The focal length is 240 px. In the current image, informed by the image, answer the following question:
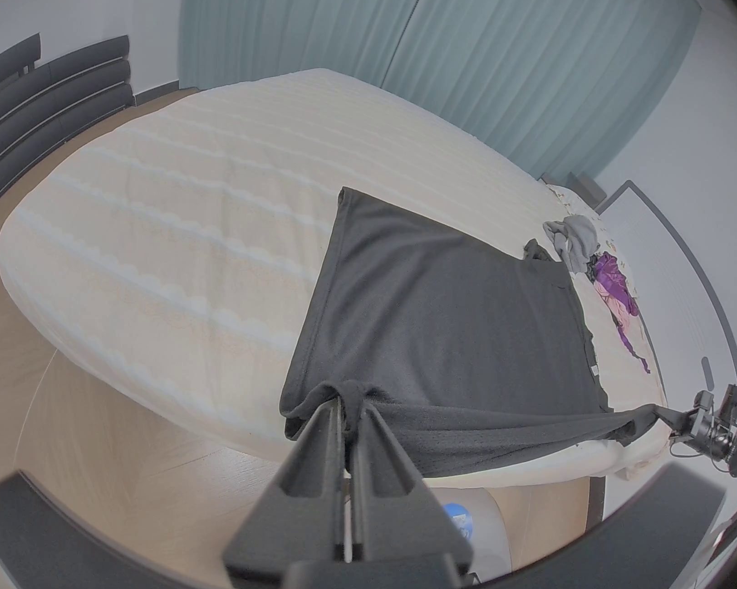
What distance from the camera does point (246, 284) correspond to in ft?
0.678

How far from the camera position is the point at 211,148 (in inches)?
11.17

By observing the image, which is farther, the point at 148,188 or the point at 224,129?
the point at 224,129

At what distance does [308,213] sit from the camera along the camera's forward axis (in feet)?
0.932

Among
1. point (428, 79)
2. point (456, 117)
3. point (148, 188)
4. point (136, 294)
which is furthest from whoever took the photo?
point (456, 117)

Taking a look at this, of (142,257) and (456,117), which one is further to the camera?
(456,117)

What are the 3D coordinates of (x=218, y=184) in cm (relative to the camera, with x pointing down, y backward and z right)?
(-14.3, -25.1, -19.2)

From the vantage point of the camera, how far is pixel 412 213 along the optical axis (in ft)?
1.175

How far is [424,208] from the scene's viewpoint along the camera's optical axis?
397 millimetres

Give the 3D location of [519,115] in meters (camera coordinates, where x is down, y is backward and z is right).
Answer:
(-1.143, -1.145, 1.012)

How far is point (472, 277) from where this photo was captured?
341mm

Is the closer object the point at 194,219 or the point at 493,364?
the point at 194,219

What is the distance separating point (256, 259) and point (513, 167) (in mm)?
1372

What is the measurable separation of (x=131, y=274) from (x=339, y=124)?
529 mm

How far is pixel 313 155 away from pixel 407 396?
0.391 metres

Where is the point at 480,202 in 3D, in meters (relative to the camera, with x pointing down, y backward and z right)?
(-0.223, -0.527, 0.278)

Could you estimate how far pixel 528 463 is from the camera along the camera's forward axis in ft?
0.703

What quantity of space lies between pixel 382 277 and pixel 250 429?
0.660 feet

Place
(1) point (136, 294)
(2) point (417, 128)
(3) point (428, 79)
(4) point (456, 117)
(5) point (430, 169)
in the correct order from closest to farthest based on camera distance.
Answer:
(1) point (136, 294) → (5) point (430, 169) → (2) point (417, 128) → (3) point (428, 79) → (4) point (456, 117)

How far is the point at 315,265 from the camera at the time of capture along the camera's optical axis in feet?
0.816

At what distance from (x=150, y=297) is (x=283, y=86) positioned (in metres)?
0.764

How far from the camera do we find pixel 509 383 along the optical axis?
0.871 ft

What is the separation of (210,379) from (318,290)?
127 mm
